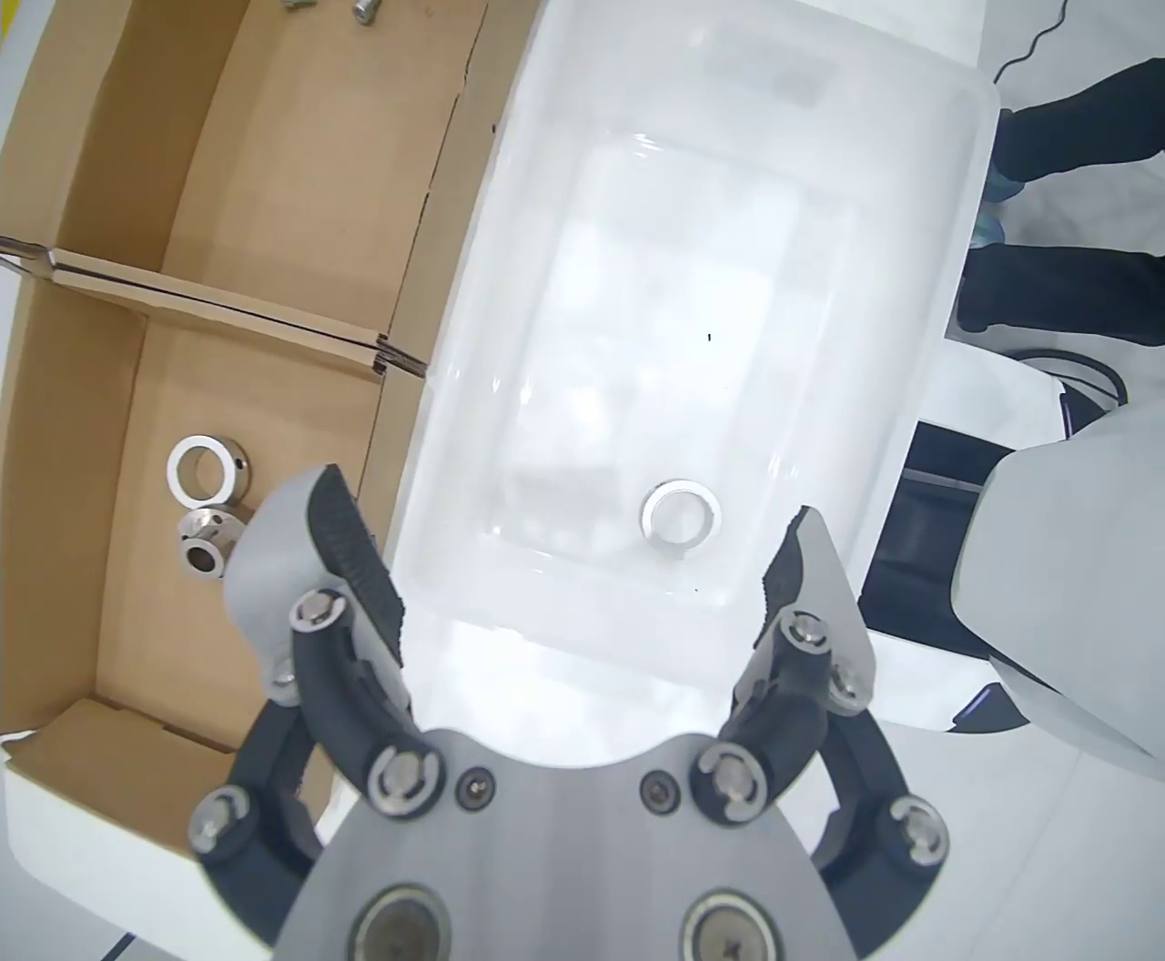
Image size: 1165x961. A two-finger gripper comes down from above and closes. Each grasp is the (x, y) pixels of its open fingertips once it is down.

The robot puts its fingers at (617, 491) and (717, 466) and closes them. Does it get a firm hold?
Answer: No

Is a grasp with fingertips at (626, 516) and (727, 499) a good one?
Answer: Yes

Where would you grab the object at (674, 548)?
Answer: [[629, 531], [727, 501]]

